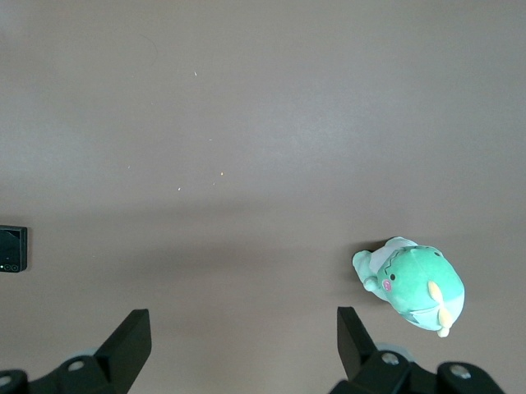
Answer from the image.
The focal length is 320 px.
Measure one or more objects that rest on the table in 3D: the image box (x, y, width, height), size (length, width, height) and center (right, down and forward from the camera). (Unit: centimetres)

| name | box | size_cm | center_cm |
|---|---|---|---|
| green plush toy | [353, 237, 111, 100] | [10.1, 10.1, 18.2] | [21.5, 11.2, 48.7] |

